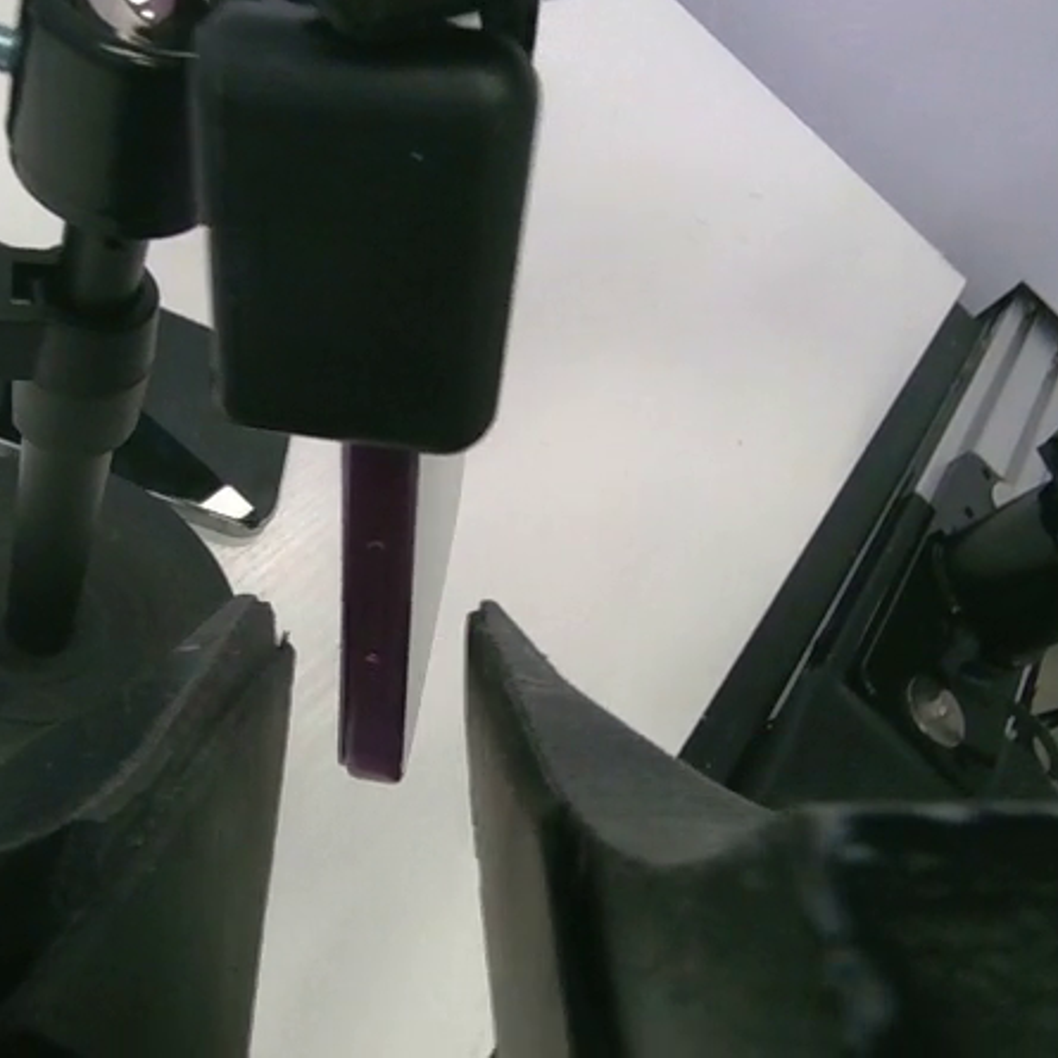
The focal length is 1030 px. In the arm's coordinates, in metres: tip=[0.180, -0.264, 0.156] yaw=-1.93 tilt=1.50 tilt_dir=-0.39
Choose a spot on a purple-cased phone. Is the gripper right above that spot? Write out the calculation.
Purple-cased phone: pixel (400, 486)
Spot straight below the gripper: (138, 865)
Error right in the picture ≈ -0.016 m (as if seen from straight overhead; perspective puts the point's pixel right of the landing spot)
Error up in the picture ≈ -0.011 m (as if seen from straight overhead; perspective puts the point's pixel above the landing spot)
Picture right, in the arm's axes = (cos(yaw), sin(yaw)) = (cos(-1.93), sin(-1.93)) = (-0.352, -0.936)
Picture up, in the arm's axes = (-sin(yaw), cos(yaw)) = (0.936, -0.352)
Move = error right * picture right + error up * picture up = -0.016 * (-0.352, -0.936) + (-0.011) * (0.936, -0.352) = (-0.005, 0.019) m
New position = tip + move = (0.180, -0.264) + (-0.005, 0.019) = (0.175, -0.245) m
Length of the move = sqrt((-0.005)^2 + 0.019^2) = 0.01965 m
Lined up (within 0.02 m)? 0.01965 < 0.02, so yes
